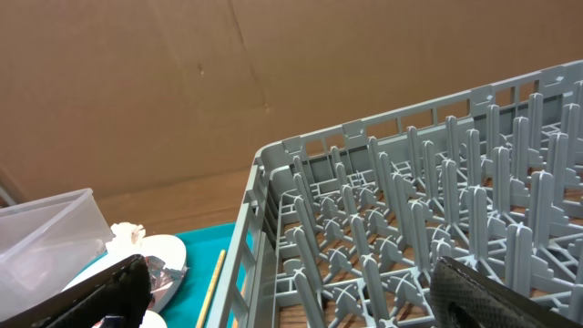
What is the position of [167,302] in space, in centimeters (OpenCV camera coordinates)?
(-14.5, 16.6, 35.1)

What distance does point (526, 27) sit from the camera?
49.2 centimetres

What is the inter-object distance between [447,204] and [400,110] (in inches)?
7.21

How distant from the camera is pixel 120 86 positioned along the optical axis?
2.094ft

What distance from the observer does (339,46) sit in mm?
547

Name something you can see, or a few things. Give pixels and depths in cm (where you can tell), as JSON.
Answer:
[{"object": "rack", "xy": [419, 227], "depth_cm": 26.3}, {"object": "tissue", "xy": [127, 238], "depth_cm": 45.3}, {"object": "chopstick", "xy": [211, 284]}]

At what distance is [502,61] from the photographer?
1.704 ft

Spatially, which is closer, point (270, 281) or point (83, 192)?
point (270, 281)

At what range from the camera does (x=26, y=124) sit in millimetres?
715

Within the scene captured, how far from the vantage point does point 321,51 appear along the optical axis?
0.555 m

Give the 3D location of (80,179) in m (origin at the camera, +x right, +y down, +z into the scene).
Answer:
(-0.544, 0.042, 0.766)

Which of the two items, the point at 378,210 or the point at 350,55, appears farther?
the point at 350,55

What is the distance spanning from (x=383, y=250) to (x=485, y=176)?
0.195m

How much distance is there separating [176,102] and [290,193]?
34.3cm

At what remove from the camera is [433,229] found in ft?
1.003

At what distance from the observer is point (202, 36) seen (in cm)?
57.2

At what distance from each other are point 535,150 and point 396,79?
0.257 metres

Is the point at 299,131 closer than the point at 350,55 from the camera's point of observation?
No
